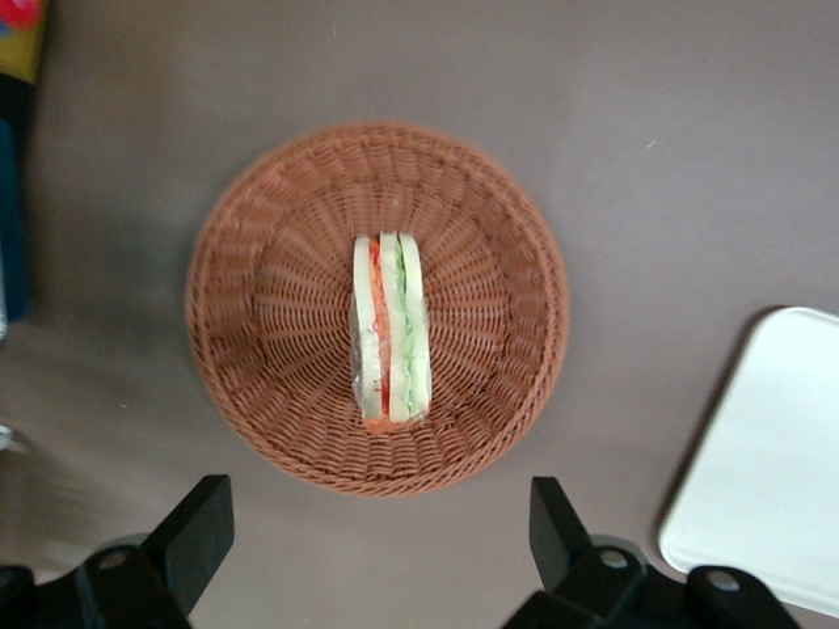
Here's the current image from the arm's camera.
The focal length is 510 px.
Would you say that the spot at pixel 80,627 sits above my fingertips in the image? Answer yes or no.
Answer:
no
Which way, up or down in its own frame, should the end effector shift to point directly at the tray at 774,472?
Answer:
down
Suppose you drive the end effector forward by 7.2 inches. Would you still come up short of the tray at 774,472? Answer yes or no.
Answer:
yes
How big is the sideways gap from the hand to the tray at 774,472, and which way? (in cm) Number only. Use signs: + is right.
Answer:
33
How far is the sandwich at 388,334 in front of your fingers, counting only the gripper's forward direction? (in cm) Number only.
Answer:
19
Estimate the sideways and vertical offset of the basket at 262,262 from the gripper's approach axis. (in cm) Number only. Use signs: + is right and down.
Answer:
(-12, -6)
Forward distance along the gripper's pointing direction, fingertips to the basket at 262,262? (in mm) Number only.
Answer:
277
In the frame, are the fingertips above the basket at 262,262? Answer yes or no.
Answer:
no
